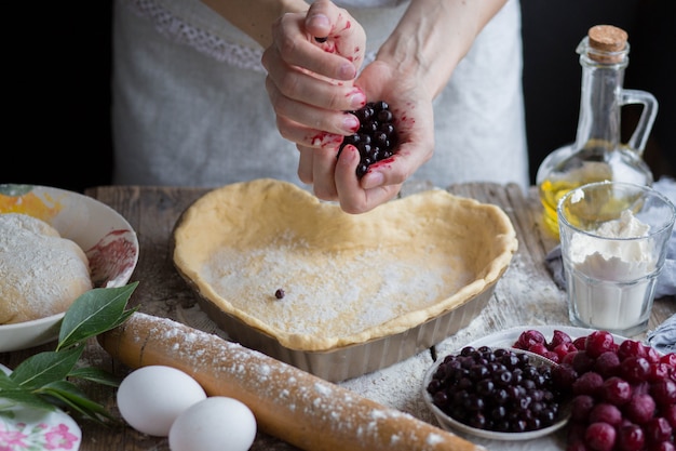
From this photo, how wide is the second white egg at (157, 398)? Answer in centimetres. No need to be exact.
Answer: ~5 cm
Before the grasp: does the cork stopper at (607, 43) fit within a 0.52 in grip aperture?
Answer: no
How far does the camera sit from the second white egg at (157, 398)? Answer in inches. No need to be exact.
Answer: ~35 in
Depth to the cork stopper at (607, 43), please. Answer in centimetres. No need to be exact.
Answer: ~107 cm
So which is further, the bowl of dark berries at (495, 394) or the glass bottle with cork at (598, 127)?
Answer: the glass bottle with cork
